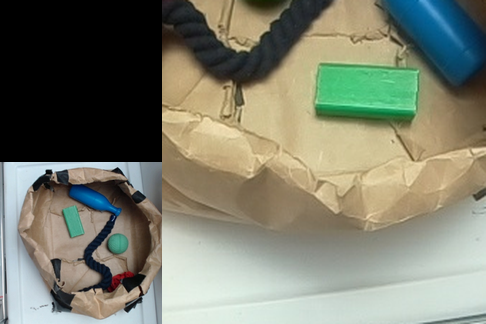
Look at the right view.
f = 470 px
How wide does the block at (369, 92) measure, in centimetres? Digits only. 3
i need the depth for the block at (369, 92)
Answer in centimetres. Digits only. 28
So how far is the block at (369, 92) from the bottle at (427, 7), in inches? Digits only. 2
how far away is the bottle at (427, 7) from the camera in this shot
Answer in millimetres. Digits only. 272
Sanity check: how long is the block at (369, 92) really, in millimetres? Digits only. 61
